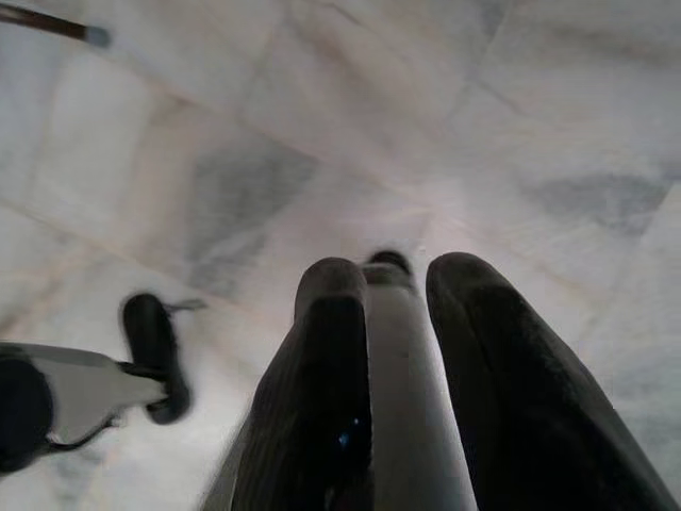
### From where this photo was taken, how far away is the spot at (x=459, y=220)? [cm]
61.8 cm

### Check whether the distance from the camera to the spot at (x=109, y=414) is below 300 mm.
no

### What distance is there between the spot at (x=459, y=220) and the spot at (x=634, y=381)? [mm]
343 mm

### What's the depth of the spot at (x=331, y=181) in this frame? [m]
0.630 m

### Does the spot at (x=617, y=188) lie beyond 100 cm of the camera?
no

